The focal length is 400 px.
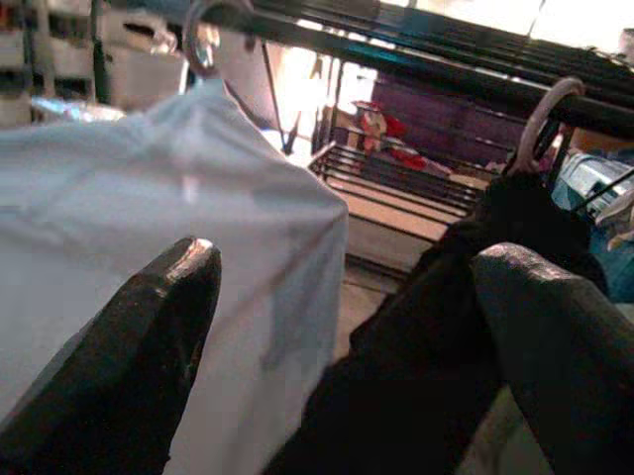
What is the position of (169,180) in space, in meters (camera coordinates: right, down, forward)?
(-0.114, -0.040, 0.305)

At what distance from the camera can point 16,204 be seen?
0.248 meters

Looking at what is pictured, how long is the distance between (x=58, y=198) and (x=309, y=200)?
0.700ft

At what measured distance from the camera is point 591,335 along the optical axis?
64mm

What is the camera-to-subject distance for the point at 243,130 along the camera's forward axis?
0.327m

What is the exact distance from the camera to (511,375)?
0.087 m

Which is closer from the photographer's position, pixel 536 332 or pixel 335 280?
pixel 536 332

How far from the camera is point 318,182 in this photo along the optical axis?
0.400m

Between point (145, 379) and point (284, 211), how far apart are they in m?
0.324

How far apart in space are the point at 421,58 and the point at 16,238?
29.9 centimetres

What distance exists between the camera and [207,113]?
30.9 cm

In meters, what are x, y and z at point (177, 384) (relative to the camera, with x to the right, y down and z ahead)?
(-0.026, 0.028, 0.074)

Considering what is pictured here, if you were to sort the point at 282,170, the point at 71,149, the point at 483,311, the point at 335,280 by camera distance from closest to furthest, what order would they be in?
the point at 483,311
the point at 71,149
the point at 282,170
the point at 335,280

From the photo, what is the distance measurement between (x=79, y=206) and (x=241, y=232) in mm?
128

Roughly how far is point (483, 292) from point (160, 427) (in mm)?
79

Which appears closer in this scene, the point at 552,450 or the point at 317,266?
the point at 552,450

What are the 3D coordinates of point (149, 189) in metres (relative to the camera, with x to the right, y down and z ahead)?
(-0.127, -0.033, 0.298)

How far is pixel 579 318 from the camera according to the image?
6.7 centimetres

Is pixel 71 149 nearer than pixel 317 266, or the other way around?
pixel 71 149

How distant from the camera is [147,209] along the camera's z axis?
296mm

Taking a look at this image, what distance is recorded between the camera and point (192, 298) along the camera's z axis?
81 millimetres

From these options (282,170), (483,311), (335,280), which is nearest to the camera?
(483,311)

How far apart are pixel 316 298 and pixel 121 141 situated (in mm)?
265
